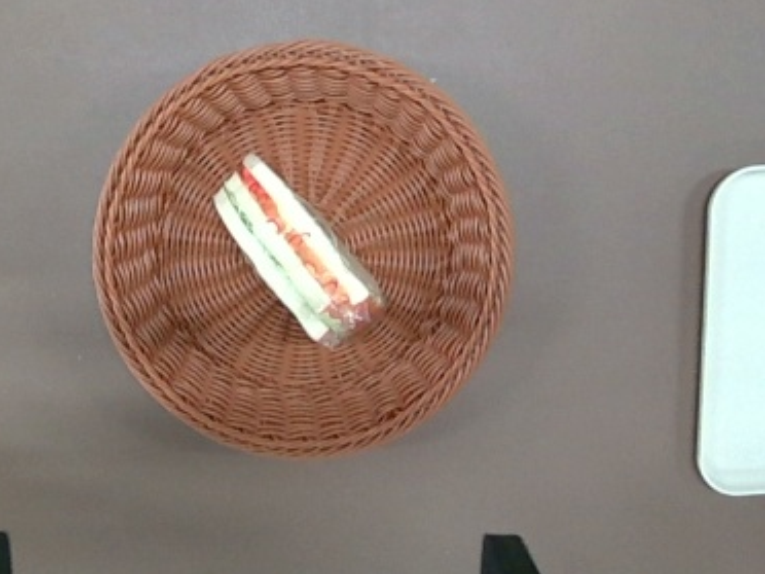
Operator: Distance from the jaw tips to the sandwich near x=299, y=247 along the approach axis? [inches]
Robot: About 14.1 in
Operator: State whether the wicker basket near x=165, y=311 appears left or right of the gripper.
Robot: Left
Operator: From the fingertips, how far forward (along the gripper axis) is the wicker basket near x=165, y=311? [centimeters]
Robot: About 43.6 cm
